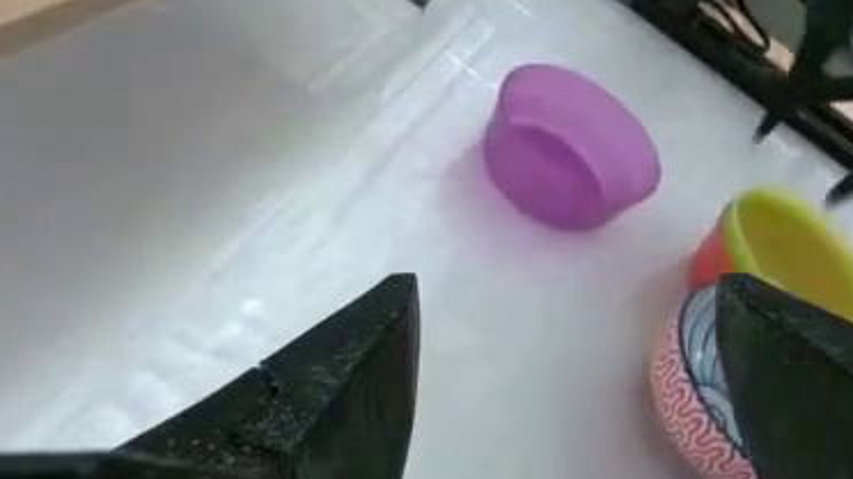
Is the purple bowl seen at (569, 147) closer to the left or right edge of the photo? right
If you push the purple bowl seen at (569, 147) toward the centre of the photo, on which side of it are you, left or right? right
